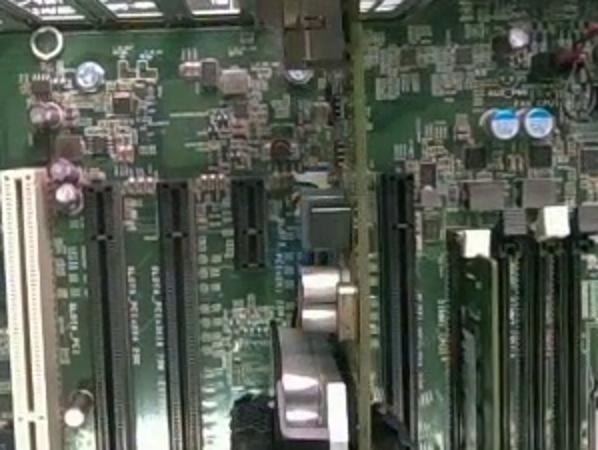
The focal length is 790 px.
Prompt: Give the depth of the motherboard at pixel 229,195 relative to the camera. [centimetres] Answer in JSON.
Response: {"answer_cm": 22.1}

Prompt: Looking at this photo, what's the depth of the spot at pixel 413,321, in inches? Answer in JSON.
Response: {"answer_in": 8.8}

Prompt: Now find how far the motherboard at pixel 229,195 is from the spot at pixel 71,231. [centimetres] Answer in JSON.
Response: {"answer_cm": 4.5}

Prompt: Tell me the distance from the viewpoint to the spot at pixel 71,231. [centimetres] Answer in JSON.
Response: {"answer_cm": 21.7}

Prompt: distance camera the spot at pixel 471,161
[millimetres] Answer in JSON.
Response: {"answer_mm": 223}

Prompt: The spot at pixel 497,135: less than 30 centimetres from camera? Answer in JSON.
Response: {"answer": true}

